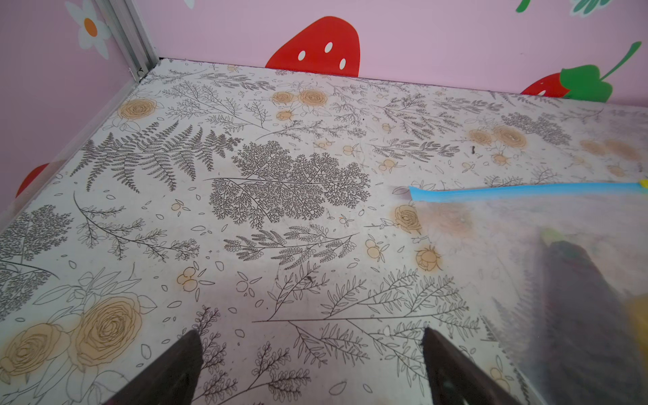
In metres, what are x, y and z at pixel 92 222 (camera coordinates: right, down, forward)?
(-0.185, 0.007, 0.189)

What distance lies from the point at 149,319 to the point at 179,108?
0.235m

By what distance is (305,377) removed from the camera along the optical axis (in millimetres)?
139

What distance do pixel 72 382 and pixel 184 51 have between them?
0.423 metres

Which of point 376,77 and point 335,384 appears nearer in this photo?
point 335,384

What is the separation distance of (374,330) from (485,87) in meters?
0.443

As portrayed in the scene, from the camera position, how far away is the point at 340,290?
17.0cm

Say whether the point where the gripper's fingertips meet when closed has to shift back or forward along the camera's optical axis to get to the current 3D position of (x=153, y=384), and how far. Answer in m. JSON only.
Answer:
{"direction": "back", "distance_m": 0.028}

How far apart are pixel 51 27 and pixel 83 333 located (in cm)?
33.0

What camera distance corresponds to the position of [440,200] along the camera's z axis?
224 millimetres

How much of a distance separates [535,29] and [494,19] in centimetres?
6.5

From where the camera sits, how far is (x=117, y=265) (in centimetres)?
17.0

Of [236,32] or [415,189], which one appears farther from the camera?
[236,32]

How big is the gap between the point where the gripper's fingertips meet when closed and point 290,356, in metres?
0.064

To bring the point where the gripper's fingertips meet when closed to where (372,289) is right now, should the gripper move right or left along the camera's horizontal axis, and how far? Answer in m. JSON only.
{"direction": "right", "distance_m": 0.045}

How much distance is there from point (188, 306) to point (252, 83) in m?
0.285

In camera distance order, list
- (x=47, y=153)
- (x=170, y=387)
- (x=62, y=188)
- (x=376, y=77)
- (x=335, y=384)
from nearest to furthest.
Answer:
(x=170, y=387)
(x=335, y=384)
(x=62, y=188)
(x=47, y=153)
(x=376, y=77)

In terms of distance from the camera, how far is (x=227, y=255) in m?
0.180

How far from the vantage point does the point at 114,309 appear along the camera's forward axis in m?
0.154

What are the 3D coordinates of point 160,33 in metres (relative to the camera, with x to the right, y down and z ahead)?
(-0.238, -0.262, 0.353)

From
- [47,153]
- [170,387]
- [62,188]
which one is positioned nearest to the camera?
[170,387]

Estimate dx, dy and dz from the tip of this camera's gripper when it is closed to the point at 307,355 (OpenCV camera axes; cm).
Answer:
(-0.4, 3.5, 5.2)

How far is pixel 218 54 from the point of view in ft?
1.228

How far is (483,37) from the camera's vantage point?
0.340 meters

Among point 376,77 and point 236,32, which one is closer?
point 236,32

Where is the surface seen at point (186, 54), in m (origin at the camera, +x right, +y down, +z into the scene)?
(-0.211, -0.245, 0.376)

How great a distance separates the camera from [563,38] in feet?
1.105
